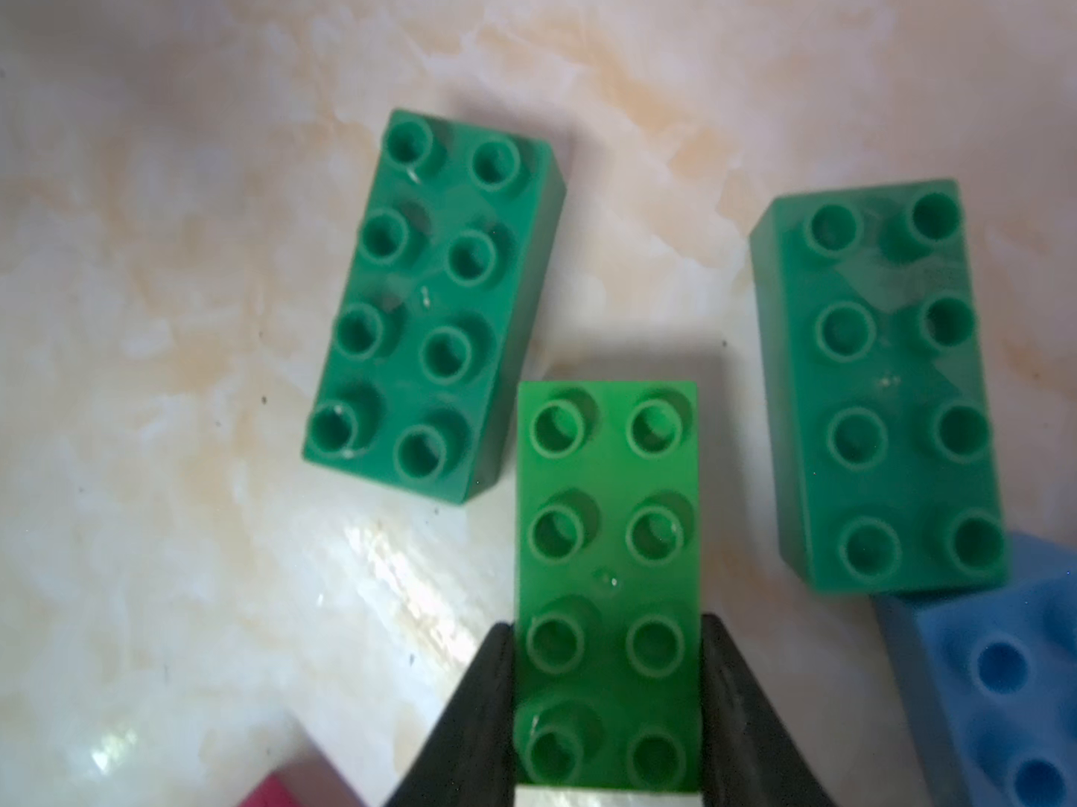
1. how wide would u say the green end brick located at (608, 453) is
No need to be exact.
3 cm
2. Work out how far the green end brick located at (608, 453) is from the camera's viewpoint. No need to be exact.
Roughly 9 cm from the viewpoint.
